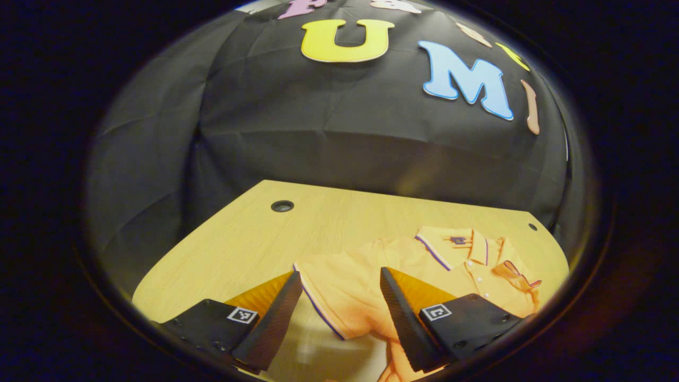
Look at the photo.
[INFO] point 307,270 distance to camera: 0.22 m
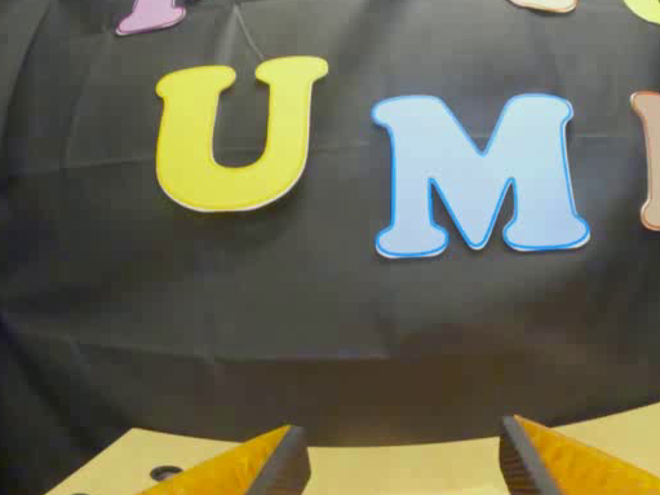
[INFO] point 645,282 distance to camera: 0.58 m
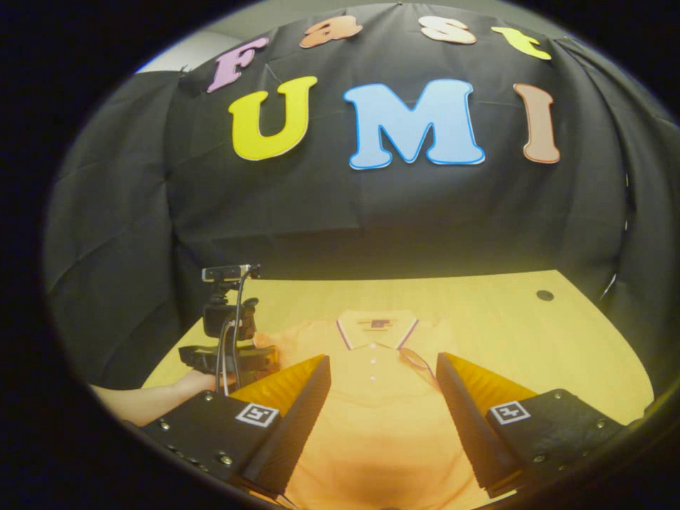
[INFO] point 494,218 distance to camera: 0.50 m
